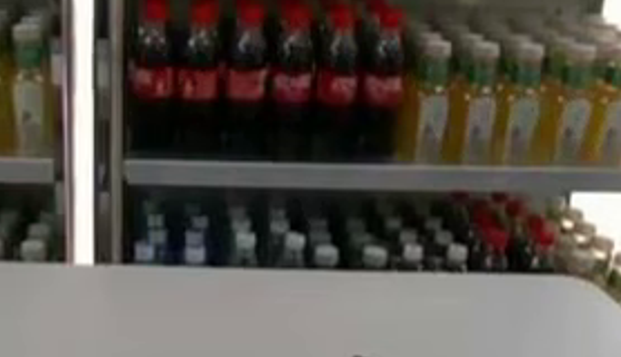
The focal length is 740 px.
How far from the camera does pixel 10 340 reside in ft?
1.597

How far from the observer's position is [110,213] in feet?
3.650

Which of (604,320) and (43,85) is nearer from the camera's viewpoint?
(604,320)

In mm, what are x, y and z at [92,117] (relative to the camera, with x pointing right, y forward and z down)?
(-298, 984, -84)

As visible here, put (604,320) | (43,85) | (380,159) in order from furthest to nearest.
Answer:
1. (380,159)
2. (43,85)
3. (604,320)

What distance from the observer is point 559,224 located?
57.05 inches

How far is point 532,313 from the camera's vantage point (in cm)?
61.4

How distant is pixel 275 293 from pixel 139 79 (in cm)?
60.1

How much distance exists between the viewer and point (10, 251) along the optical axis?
45.70 inches

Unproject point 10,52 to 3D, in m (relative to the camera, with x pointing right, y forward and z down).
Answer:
(-0.467, 1.106, -0.198)

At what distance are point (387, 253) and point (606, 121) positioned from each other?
0.392 m

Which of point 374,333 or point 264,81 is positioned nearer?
point 374,333

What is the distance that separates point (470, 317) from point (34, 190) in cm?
95.0

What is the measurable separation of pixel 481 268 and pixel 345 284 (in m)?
0.694

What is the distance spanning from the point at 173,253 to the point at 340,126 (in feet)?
1.143

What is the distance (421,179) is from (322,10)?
0.313 meters

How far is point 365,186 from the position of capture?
46.60 inches

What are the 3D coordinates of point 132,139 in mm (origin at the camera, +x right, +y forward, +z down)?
(-279, 1135, -61)

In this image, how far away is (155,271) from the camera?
0.612m

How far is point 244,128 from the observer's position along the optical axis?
1.167 metres

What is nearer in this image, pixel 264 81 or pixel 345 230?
pixel 264 81

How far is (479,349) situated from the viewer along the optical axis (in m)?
0.554

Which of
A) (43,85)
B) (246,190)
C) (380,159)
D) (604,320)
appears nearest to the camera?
(604,320)
